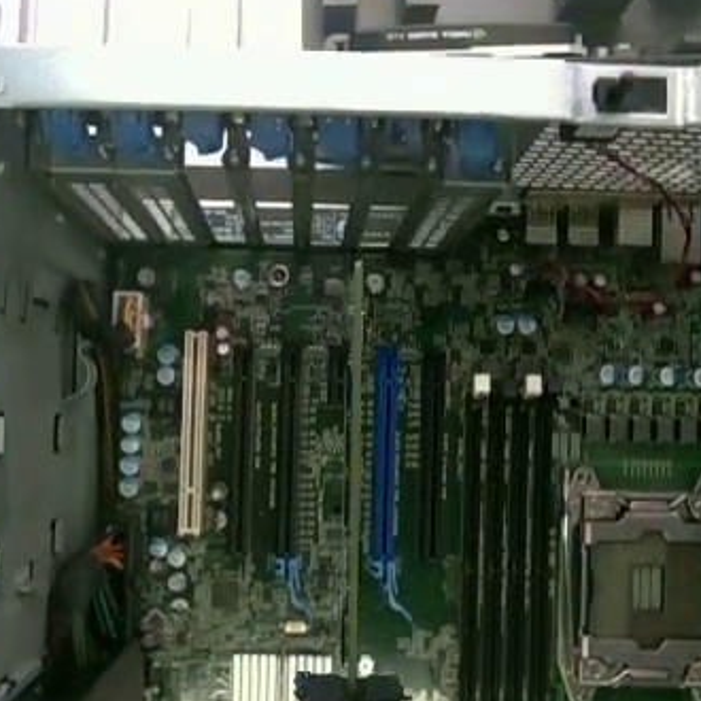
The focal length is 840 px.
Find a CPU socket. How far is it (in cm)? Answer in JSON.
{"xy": [646, 595], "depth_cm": 35.9}
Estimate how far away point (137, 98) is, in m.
0.216
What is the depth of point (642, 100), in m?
0.219
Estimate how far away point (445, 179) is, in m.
0.259
